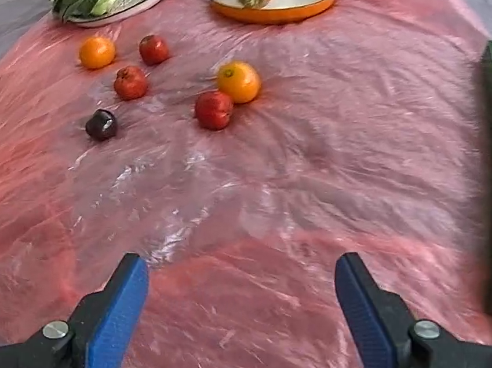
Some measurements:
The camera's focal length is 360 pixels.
Prompt: To put the red apple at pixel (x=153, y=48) at the image centre by turning the camera, should the camera turn right or left?
Response: left

Prompt: To grab the orange at pixel (x=237, y=79) from the side while staying clear of the red apple, approach from its left or right side, camera's view?
Response: right

